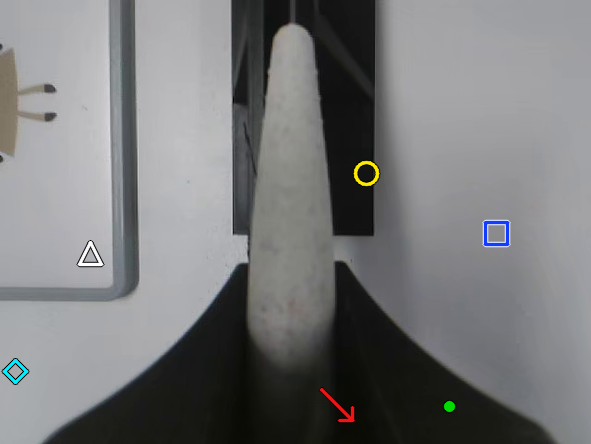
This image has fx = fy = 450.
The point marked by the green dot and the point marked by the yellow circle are 19.5 cm apart.
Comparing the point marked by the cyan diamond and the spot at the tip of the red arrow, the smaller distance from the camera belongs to the spot at the tip of the red arrow.
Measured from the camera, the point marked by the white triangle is 26.2 cm away.
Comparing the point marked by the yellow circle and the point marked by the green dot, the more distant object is the point marked by the yellow circle.
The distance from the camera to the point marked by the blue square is 25.3 cm.
